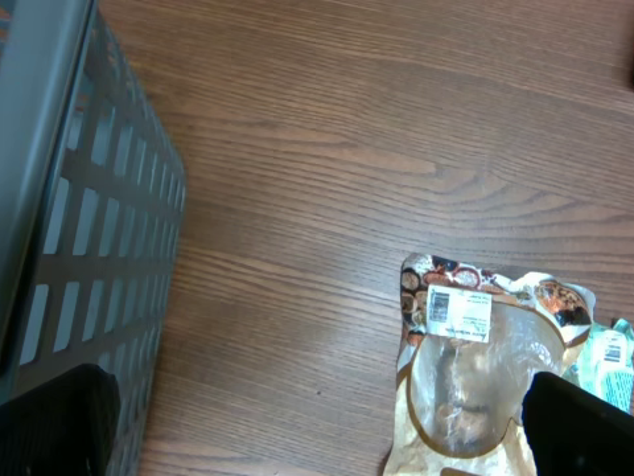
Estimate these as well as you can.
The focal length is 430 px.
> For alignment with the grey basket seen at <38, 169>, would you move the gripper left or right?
Left
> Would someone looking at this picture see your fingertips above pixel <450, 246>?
No
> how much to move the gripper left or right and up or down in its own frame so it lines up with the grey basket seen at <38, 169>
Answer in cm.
6.8 centimetres to the left, 4.1 centimetres up
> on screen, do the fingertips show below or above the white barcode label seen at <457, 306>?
Below
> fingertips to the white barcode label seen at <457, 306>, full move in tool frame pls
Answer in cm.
11.1 centimetres to the right, 12.5 centimetres down, 21.2 centimetres forward
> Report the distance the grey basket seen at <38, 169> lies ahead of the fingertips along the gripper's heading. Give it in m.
0.031 metres
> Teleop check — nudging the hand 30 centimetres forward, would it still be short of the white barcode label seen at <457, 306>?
No
